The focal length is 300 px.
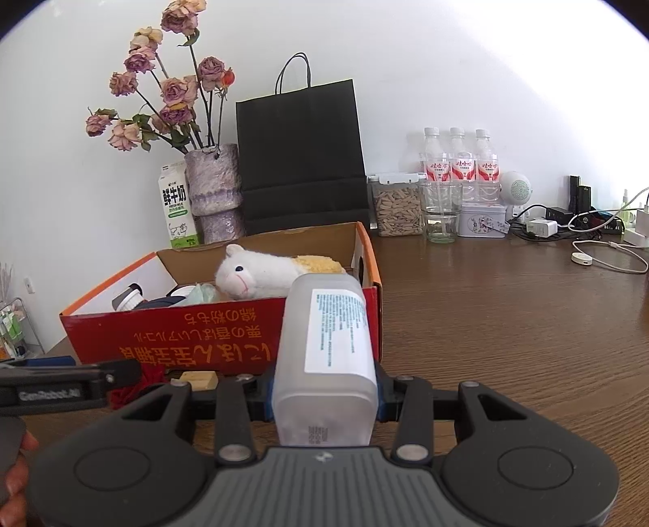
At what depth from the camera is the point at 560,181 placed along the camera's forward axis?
0.572 m

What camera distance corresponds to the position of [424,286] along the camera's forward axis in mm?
361

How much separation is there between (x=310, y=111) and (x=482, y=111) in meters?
0.406

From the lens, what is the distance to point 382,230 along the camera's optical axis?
23.54 inches

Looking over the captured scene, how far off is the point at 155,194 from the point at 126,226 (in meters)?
0.161

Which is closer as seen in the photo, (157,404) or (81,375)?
(157,404)

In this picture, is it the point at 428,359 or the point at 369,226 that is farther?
the point at 369,226

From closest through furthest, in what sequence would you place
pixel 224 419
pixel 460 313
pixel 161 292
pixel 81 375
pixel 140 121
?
1. pixel 224 419
2. pixel 81 375
3. pixel 460 313
4. pixel 161 292
5. pixel 140 121

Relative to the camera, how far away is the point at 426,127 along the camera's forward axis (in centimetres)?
58.5

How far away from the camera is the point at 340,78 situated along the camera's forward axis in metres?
0.563

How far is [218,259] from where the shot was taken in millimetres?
439

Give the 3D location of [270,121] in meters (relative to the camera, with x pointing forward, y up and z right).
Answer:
(0.538, 0.350, -0.112)

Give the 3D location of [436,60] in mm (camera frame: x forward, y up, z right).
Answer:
(510, 541, 259)

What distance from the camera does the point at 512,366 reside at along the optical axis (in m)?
0.205

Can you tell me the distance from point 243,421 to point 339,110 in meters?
0.577

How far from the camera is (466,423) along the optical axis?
7.0 centimetres

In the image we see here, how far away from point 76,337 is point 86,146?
877mm

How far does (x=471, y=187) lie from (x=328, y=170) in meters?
0.317

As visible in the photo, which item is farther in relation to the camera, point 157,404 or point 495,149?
point 495,149

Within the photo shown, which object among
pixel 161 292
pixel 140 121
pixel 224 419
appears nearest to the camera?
pixel 224 419

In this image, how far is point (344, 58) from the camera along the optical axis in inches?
21.21

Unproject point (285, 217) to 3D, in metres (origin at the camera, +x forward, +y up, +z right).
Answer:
(0.604, 0.156, -0.082)

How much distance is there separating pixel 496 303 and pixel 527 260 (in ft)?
0.597
